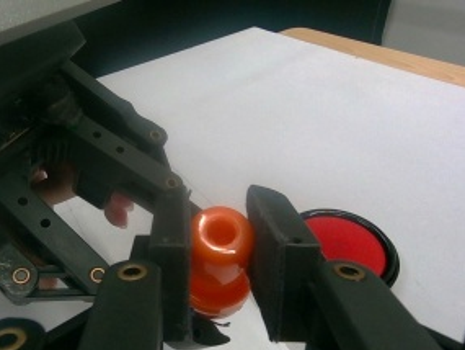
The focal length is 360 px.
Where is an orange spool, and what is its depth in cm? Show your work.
Pixel: (222, 229)
Edges: (220, 316), (224, 209)
Size in the image = sqrt((224 - 220)^2 + (316 - 209)^2) = 107 px
Physical size ≈ 2.9 cm
Depth = focal length * physical size / size in the image = 360 * 2.9 / 107 = 9.8 cm
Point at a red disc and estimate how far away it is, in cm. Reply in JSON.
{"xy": [349, 242], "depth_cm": 21.0}
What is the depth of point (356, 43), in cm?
52.5
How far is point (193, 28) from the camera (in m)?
0.619
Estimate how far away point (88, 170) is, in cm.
14.3
